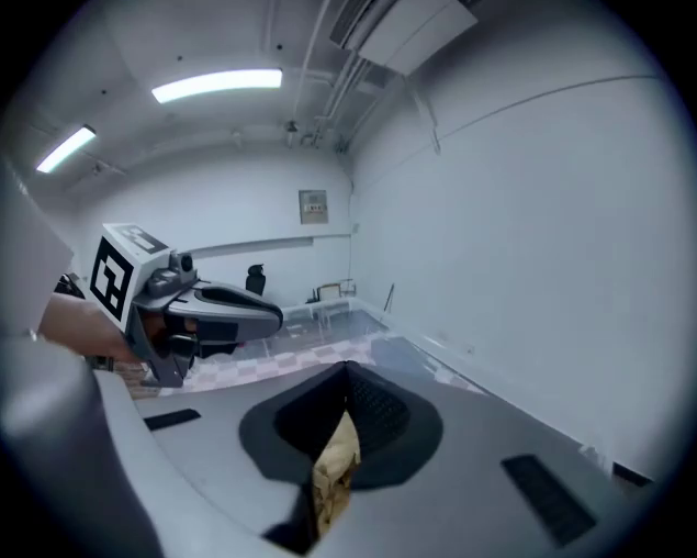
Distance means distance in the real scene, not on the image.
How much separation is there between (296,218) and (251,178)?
950mm

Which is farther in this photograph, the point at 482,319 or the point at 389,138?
the point at 389,138

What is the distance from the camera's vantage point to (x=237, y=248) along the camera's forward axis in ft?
7.478

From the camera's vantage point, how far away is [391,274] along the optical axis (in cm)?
208.7

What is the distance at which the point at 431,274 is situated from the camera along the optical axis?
4.924ft

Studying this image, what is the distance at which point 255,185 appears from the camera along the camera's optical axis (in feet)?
7.047

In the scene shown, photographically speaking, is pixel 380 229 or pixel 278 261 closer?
pixel 380 229

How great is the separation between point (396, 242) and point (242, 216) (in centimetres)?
224.5

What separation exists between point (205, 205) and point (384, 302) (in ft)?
9.939

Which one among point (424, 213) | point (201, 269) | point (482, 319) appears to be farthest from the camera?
point (201, 269)

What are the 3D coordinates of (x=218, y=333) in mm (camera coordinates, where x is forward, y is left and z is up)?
(116, 110, -46)

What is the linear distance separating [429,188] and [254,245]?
2471 mm

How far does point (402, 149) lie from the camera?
150.0cm

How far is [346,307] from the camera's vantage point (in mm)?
535

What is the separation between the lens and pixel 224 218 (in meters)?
2.063

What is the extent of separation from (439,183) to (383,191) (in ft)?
2.769

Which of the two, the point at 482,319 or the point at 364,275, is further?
the point at 364,275

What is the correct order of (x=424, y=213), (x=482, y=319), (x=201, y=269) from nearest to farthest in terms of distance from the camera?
(x=482, y=319)
(x=424, y=213)
(x=201, y=269)

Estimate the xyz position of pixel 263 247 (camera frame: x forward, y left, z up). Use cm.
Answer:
(243.6, 133.5, 49.9)

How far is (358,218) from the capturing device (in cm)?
261.6

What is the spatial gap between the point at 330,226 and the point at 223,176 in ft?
6.248

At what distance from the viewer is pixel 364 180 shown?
7.473ft

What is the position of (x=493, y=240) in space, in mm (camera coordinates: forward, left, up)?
(919, -1001, 274)
